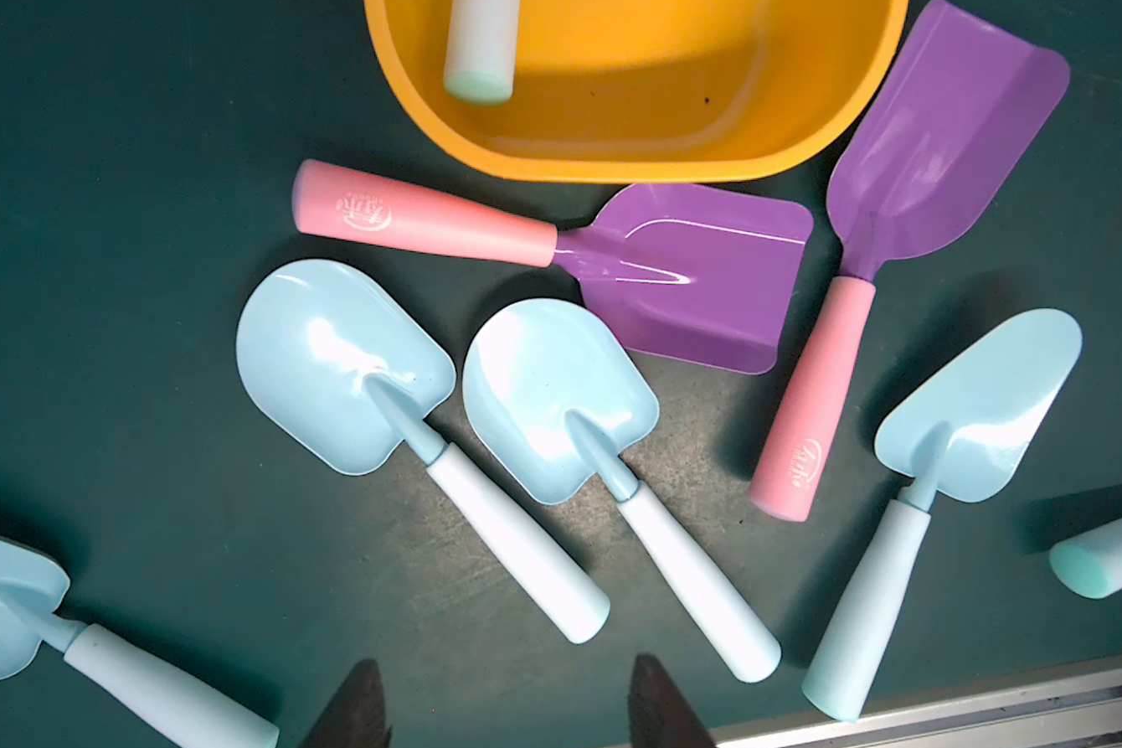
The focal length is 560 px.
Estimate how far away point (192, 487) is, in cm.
26.1
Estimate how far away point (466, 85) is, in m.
0.20
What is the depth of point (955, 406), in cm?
26.3
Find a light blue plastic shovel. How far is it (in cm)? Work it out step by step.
Pixel: (954, 439)
Edges: (813, 658), (1036, 310)
Span in pixels = √((1036 - 813)² + (658 - 310)²) = 413 px
True span ≈ 18.5 cm
Depth = focal length × true span / span in pixels = 560 × 18.5 / 413 = 25.1 cm
